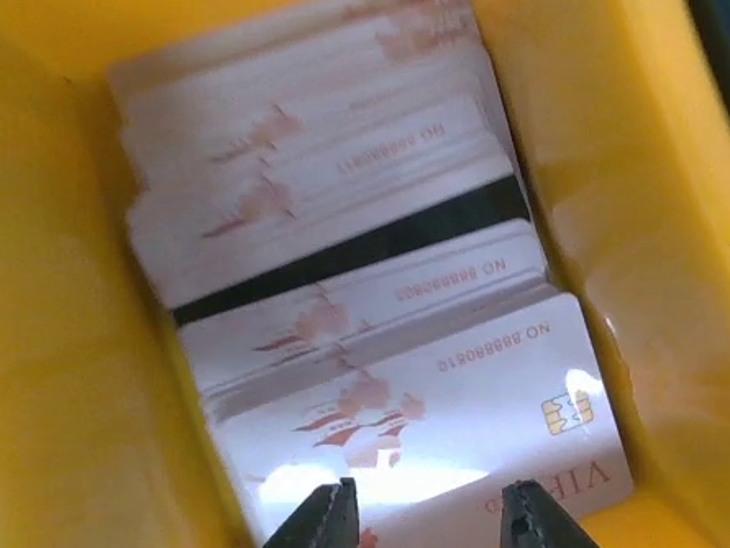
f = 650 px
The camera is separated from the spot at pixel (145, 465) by 12.3 cm.
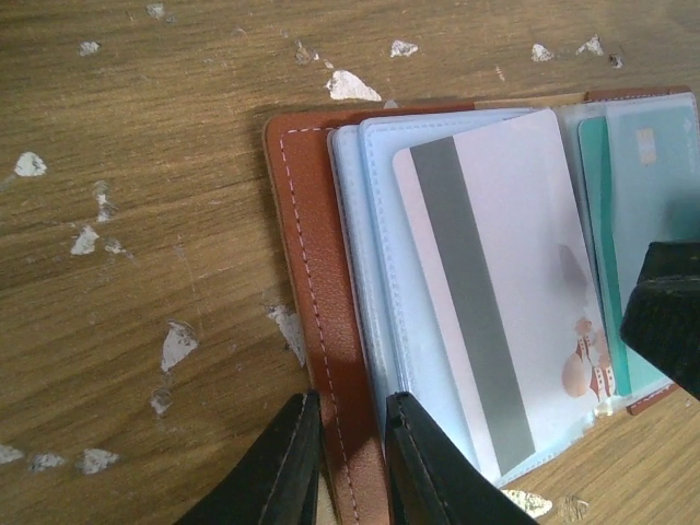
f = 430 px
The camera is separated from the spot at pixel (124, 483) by 8.3 cm.
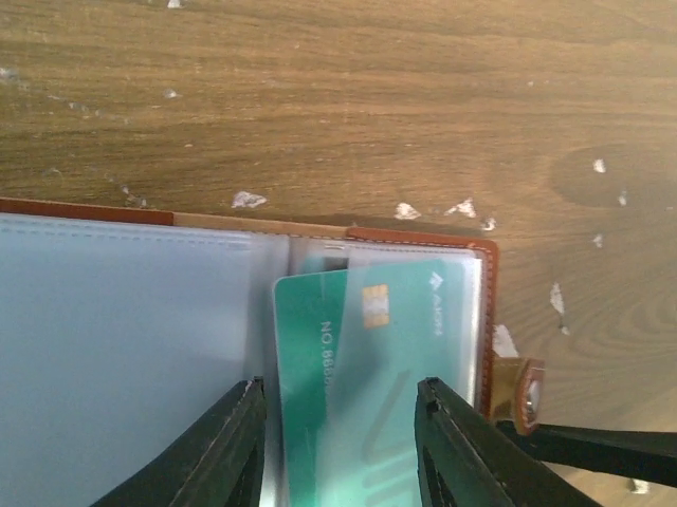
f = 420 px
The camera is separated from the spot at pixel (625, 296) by 18.6 cm.
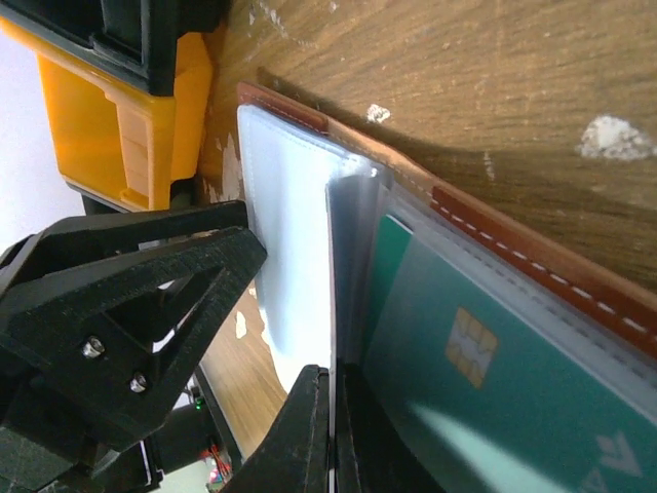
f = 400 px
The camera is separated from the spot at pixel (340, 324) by 9.9 cm.
